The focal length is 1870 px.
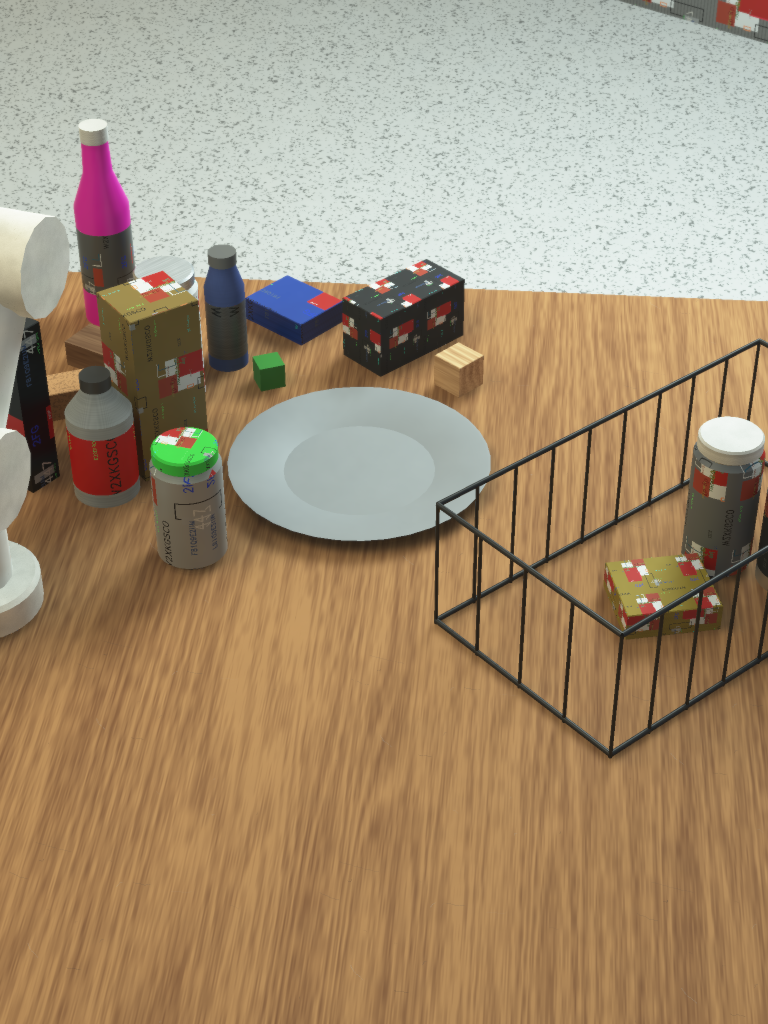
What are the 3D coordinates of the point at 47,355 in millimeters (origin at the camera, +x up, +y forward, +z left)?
(171, 2038, 367)

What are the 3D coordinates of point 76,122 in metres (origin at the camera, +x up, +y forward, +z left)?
(0.843, 4.041, 0.666)

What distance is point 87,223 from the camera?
2.01 meters

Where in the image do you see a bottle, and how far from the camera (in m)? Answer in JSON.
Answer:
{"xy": [101, 219], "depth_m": 2.002}

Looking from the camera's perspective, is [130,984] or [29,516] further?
[29,516]

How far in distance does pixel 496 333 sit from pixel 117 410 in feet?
1.62

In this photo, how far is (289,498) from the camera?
1.82 meters

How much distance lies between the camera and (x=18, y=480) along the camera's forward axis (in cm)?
162.2

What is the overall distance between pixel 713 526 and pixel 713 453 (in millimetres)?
77

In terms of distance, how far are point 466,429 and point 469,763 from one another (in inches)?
18.16

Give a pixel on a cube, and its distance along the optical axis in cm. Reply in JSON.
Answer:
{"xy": [269, 371], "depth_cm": 196.9}

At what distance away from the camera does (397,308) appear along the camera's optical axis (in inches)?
77.71

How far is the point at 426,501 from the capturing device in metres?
1.81

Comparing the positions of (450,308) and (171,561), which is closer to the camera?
(171,561)

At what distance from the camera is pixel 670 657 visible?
164.3 cm

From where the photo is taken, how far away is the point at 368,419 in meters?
1.93

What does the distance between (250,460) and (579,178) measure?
6.996ft

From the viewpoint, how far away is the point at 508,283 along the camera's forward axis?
3.49 metres

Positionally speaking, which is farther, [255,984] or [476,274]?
[476,274]
